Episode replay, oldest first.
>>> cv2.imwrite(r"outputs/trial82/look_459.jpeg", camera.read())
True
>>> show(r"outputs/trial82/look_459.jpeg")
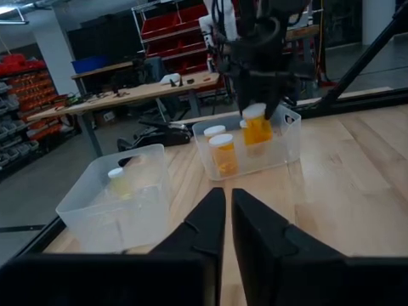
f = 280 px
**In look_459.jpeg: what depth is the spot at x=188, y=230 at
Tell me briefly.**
0.2 feet or so.

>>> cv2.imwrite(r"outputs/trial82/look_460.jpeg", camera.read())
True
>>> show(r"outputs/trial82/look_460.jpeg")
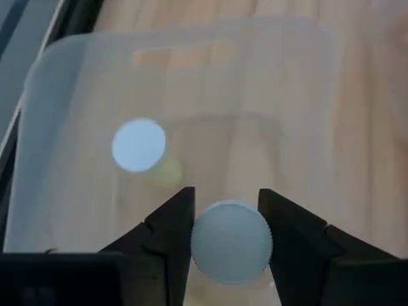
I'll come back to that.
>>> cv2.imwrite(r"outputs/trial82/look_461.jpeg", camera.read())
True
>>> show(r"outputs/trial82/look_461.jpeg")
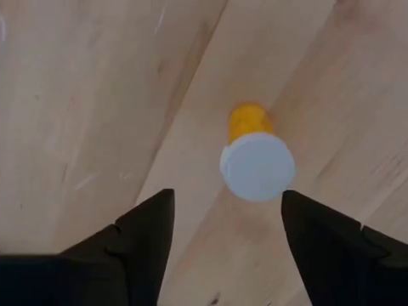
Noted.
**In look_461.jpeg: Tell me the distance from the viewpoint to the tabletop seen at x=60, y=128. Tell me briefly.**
Roughly 0.6 feet from the viewpoint.

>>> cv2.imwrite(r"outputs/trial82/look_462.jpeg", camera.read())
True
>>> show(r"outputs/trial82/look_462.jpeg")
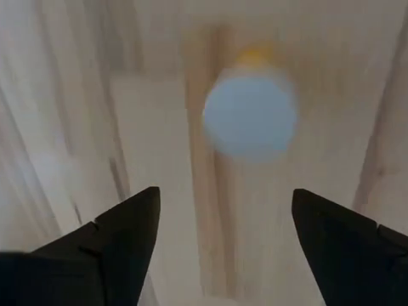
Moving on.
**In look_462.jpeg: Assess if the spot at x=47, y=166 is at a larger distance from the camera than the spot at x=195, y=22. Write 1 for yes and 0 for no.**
1

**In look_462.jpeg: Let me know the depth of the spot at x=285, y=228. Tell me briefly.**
Depth: 0.6 feet.

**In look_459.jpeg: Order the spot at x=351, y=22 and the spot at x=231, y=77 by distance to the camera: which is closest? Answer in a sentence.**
The nearer one is the spot at x=231, y=77.

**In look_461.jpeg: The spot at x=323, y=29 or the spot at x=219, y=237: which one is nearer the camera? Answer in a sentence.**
The spot at x=323, y=29 is in front.

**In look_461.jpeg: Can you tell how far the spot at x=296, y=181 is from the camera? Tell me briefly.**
0.6 feet or so.

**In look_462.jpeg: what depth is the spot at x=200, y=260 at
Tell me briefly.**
Approximately 0.7 feet.

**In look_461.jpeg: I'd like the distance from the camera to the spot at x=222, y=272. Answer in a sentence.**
The depth is 0.8 feet.

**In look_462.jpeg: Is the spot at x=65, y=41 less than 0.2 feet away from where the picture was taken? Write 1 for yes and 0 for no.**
0

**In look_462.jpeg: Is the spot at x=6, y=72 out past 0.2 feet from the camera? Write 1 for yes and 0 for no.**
1

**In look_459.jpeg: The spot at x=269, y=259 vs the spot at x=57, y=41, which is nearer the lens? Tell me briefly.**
Should be the spot at x=269, y=259.

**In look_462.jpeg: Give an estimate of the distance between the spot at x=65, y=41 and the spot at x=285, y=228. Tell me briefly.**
Looks like 0.6 feet.

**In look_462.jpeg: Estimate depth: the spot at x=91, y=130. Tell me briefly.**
Looks like 0.6 feet.

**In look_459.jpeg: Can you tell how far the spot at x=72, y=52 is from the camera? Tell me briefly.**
15.9 feet.

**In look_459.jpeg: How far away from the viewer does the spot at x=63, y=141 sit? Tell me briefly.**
Approximately 14.6 feet.

